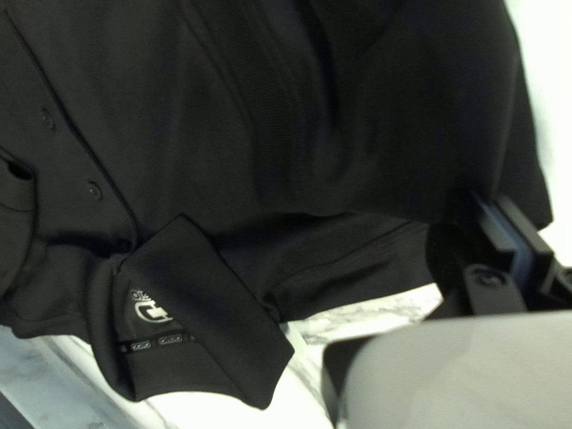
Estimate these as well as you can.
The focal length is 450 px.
> What's the range from the camera to the point at (216, 246)? Report lengths in inches.
10.2 in.
> What's the range from the camera to the t-shirt at (378, 154)? Report lengths in inches.
7.4 in.
> What's the range from the camera to the buttoned collar at (196, 319)? Report lengths in inches.
9.9 in.
> What's the range from the camera to the point at (557, 394)? Report lengths in inches.
2.5 in.
> What's the range from the camera to the point at (45, 168)? Report lengths in inches.
11.6 in.
> What's the range from the camera to the point at (220, 135)? Report lengths in inches.
8.9 in.
> depth of the point at (410, 195)
Report lengths in inches.
7.3 in.
